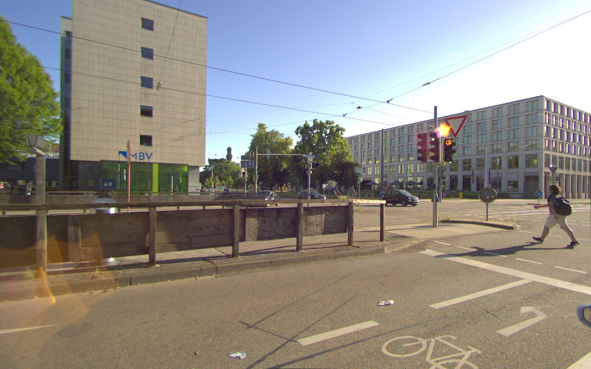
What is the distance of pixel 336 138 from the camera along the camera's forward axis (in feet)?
207

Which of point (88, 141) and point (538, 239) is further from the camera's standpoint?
point (88, 141)

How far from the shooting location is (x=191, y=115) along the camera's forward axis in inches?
1509

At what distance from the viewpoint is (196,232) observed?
5432 millimetres

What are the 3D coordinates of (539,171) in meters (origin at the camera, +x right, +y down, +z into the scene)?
(55.52, -3.37, 69.75)

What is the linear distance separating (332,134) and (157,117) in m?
40.2

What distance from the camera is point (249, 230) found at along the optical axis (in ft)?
19.4

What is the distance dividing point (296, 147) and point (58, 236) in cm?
6514

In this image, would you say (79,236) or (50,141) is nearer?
(79,236)

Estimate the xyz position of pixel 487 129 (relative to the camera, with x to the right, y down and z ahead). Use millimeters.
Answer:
(49738, -14364, 79585)

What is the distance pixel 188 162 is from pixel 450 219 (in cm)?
3242

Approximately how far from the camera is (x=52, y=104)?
27.5 meters

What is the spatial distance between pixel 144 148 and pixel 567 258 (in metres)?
38.1

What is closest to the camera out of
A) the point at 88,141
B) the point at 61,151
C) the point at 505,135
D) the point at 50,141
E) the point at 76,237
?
the point at 76,237

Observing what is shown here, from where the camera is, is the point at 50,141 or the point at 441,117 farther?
the point at 50,141

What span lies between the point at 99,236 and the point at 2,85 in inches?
1016

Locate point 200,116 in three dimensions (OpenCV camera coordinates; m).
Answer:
(-12.54, -8.65, 38.89)

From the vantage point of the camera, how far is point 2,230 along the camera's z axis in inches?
163

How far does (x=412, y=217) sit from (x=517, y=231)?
477 centimetres

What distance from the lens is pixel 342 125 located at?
222 ft

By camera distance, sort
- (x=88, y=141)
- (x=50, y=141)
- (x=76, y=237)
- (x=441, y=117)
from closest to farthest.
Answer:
1. (x=76, y=237)
2. (x=441, y=117)
3. (x=50, y=141)
4. (x=88, y=141)

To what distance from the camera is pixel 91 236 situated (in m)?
4.61

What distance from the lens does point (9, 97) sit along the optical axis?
72.1 feet
